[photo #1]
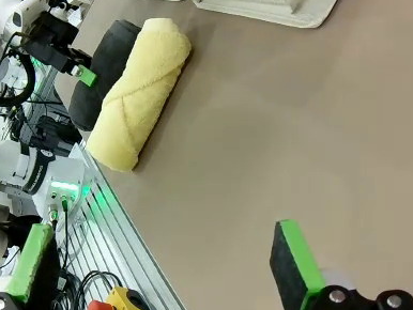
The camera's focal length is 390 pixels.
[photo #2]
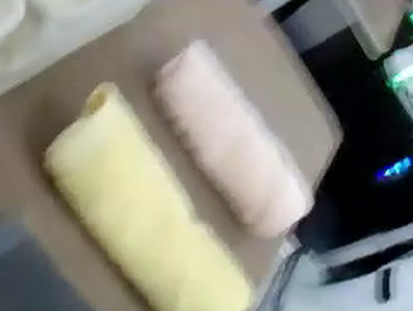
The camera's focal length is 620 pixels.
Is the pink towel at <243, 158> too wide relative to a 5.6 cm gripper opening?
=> Yes
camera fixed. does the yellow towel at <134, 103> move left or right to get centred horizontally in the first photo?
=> Right
